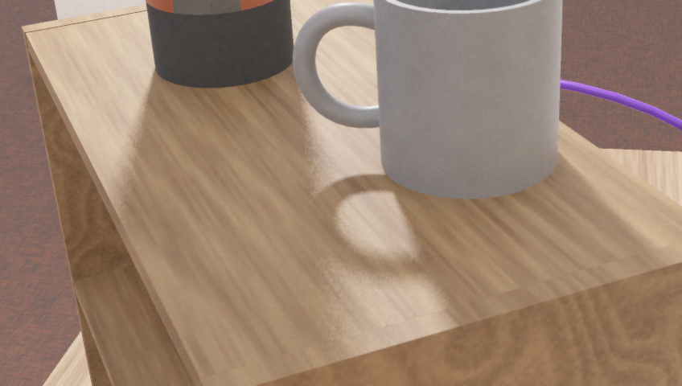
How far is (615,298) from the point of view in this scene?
43.8 cm

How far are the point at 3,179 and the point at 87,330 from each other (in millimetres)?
2027

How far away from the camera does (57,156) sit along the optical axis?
0.748 m

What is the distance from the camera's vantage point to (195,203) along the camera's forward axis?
506mm

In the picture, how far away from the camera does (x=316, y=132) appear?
56.2 cm

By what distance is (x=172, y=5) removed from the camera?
23.65 inches

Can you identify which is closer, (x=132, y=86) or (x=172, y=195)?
(x=172, y=195)

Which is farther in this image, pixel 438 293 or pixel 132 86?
pixel 132 86

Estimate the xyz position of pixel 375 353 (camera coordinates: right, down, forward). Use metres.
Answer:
(0.012, 0.055, 0.405)

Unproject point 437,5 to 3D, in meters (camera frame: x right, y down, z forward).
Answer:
(0.043, -0.084, 0.533)

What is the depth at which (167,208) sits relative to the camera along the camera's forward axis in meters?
0.504

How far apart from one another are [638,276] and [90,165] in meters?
0.257

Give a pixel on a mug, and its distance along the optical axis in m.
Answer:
(452, 90), 0.474 m

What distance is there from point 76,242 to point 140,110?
209 millimetres

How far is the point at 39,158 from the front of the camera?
2828mm

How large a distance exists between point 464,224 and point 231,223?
0.095 meters

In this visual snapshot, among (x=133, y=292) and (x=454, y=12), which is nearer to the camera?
(x=454, y=12)

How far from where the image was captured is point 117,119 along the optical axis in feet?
1.932
